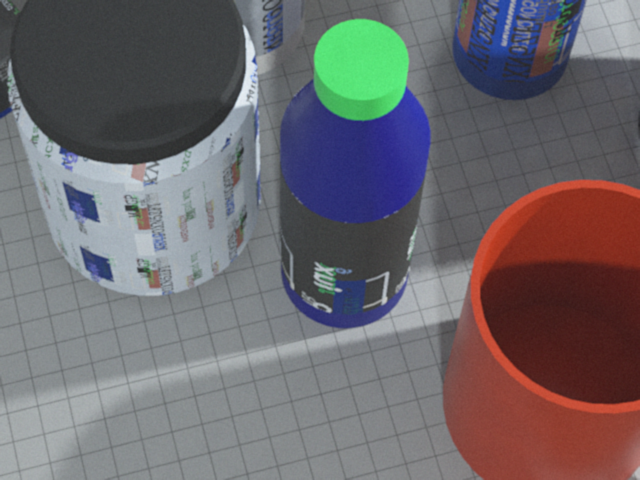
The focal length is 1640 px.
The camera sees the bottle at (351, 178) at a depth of 54.9 centimeters.
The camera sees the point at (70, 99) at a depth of 55.8 centimeters.
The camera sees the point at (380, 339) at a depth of 65.7 centimeters.
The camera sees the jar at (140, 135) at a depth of 55.3 centimeters.
